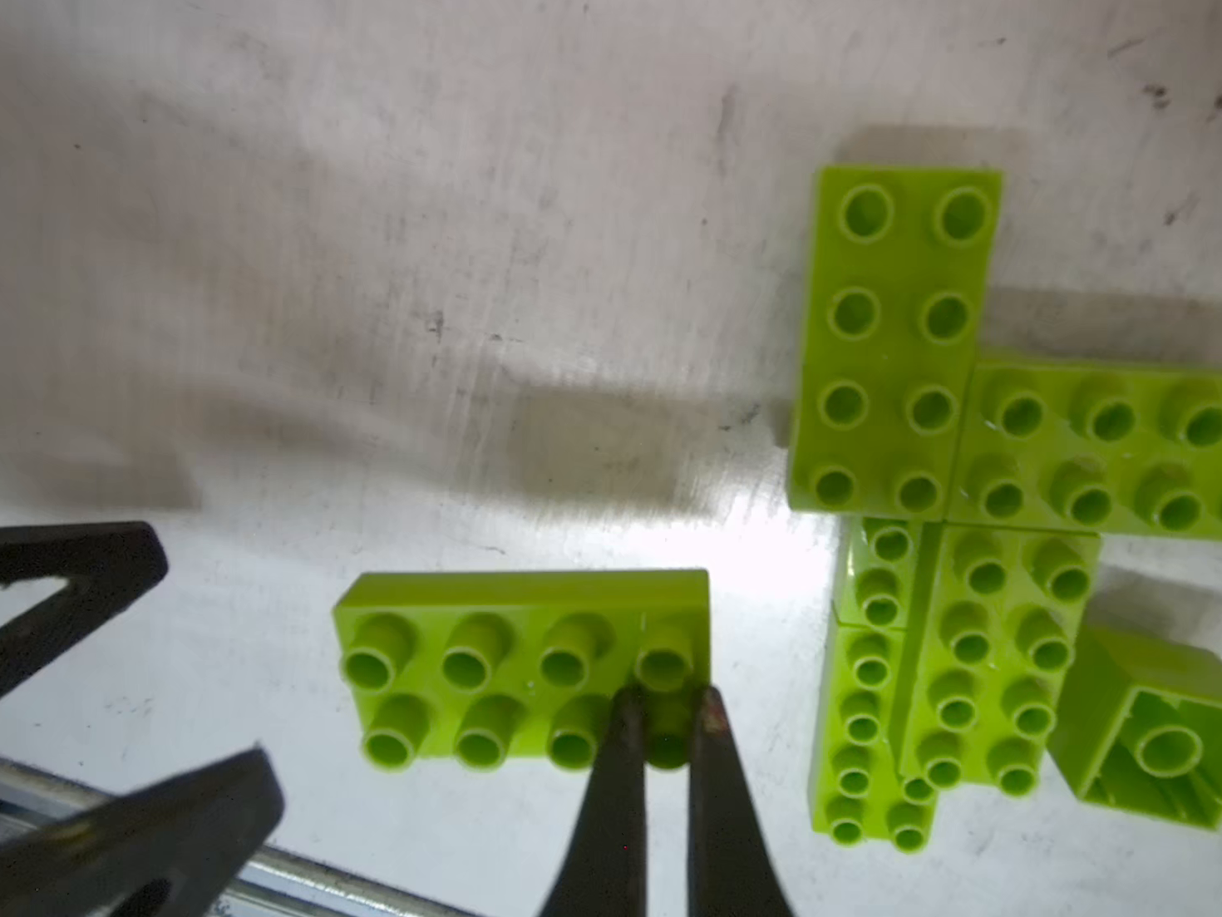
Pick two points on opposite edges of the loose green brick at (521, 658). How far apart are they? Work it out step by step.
Physical size ~ 3.4 cm
Endpoints: (521, 572), (523, 757)
Apparent size = sqrt((523 - 521)**2 + (757 - 572)**2) = 185 px
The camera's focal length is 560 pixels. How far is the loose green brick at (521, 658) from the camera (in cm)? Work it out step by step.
Depth = focal length * physical size / apparent size = 560 * 3.4 / 185 = 10.3 cm
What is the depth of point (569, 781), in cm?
16.7
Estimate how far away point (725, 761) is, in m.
0.078
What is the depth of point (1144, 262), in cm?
12.0
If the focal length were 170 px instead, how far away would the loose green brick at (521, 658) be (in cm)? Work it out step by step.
Depth = focal length * physical size / apparent size = 170 * 3.4 / 185 = 3.1 cm
